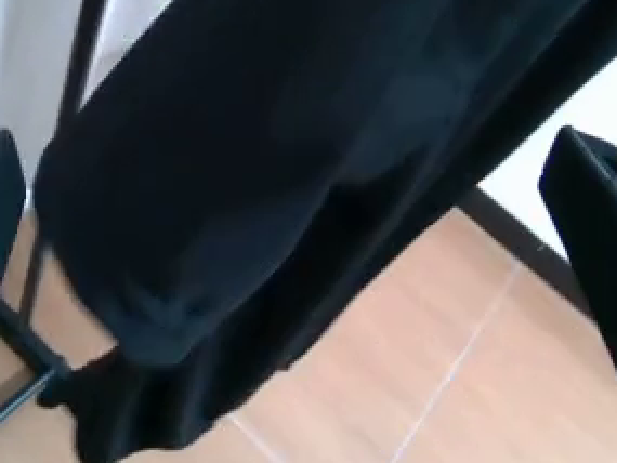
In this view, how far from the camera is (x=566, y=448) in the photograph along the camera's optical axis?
1.486 meters

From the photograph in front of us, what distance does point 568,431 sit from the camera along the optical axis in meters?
1.514

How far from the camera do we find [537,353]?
1599mm

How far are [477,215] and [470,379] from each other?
1.387 ft

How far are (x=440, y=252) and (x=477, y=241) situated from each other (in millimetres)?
123

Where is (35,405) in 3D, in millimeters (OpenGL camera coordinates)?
(-428, -272, -1087)

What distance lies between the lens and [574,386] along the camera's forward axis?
1.590 metres

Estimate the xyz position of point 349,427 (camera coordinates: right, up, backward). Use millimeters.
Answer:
(69, -349, -1306)

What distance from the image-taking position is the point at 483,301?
1.624m

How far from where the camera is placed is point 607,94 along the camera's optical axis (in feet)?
4.710

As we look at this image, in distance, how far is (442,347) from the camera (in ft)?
4.928

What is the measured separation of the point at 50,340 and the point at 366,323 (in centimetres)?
62.2

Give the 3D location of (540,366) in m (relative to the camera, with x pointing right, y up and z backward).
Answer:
(0.486, -0.284, -1.581)

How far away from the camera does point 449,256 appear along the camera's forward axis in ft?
5.450

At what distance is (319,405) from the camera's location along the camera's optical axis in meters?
1.306
